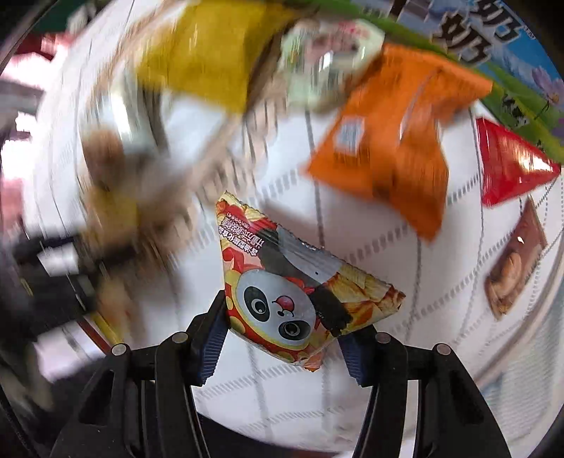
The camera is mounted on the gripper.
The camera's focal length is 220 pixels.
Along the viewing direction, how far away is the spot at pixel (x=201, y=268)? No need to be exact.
15 centimeters
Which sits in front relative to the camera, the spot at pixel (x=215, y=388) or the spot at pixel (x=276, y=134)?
The spot at pixel (x=276, y=134)
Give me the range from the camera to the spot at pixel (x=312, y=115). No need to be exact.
12 centimeters
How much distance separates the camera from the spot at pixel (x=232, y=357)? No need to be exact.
15 centimeters
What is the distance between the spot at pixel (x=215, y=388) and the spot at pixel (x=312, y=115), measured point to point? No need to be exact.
22 centimeters
